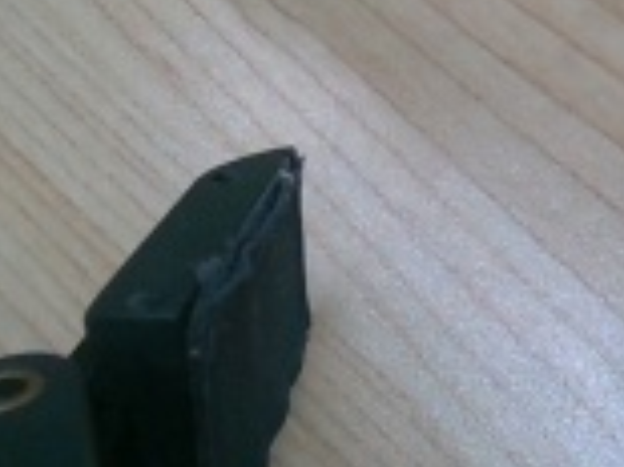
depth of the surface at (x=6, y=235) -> About 4.9 in.
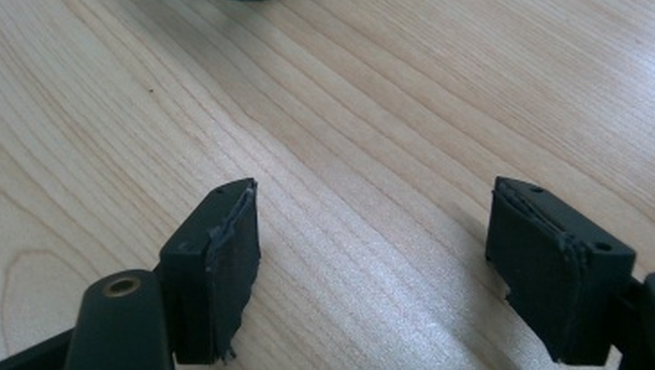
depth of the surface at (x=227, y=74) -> About 5.7 in.
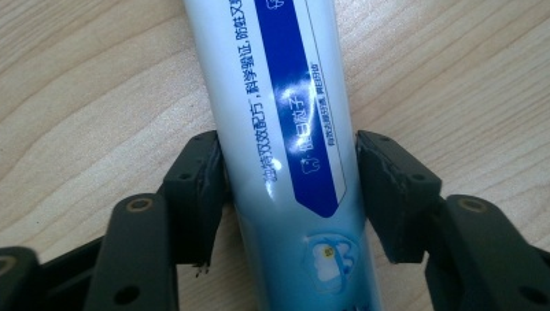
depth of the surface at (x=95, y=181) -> About 4.3 in.
